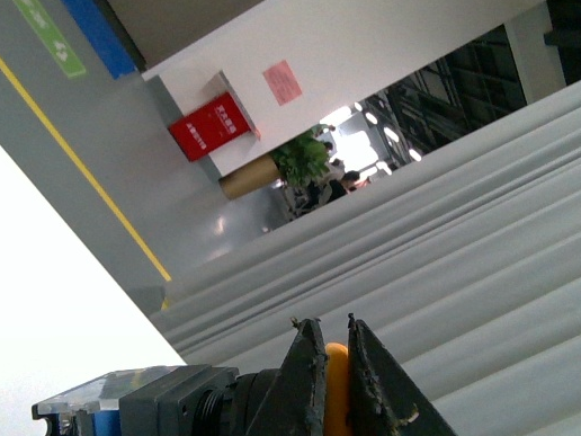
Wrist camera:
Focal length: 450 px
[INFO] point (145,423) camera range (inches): 4.5
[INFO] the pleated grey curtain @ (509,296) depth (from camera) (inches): 44.0
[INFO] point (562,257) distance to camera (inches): 44.9
